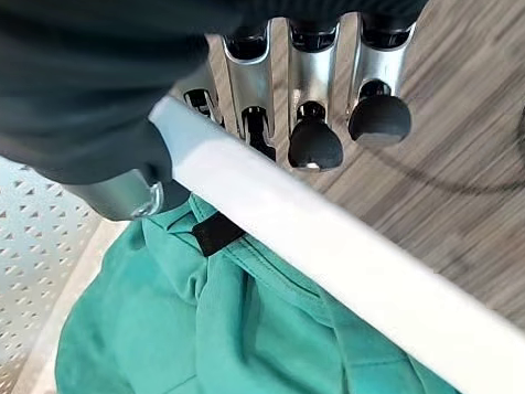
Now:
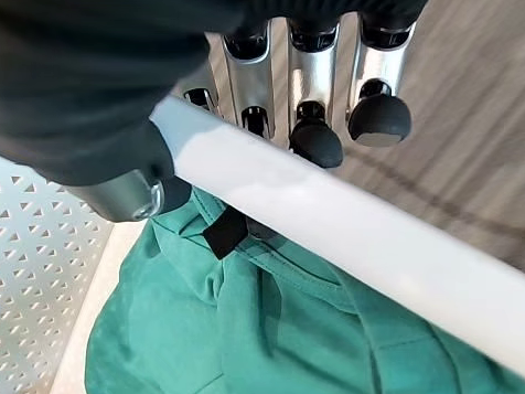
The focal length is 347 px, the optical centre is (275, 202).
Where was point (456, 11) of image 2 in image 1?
out of view
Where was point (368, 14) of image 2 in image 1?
on the gripper
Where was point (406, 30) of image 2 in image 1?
on the gripper
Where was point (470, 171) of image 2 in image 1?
hidden
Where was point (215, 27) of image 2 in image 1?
on the gripper
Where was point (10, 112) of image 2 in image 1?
on the gripper
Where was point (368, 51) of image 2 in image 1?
on the gripper
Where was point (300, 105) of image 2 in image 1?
on the gripper
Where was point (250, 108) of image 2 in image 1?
on the gripper
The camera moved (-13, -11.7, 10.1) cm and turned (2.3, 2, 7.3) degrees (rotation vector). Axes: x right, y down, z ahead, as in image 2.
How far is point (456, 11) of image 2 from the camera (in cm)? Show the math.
In image 1: out of view, so can't triangulate
Depth ≈ 62.8 cm
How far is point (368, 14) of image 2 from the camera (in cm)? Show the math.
In image 1: it moves with the camera, so can't triangulate
Depth ≈ 8.9 cm
